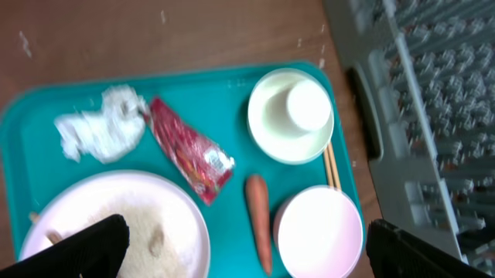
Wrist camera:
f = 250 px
Query: Is the fingertip distance to the red snack wrapper shorter than 0.3 m?
[1] Yes
[2] No
Result: 1
Query: How far forward must the end effector still travel before its fingertips come level with the pale plate seen at (76, 205)?
[1] 0.29 m
[2] 0.07 m
[3] 0.14 m
[4] 0.61 m
Result: 3
Query: Which one is less far from the gripper tips: the orange carrot or the teal tray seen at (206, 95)?
[1] the teal tray
[2] the orange carrot
Result: 2
Query: In this picture, the pale plate seen at (76, 205) is left of the gripper or right?
[1] right
[2] left
Result: 2
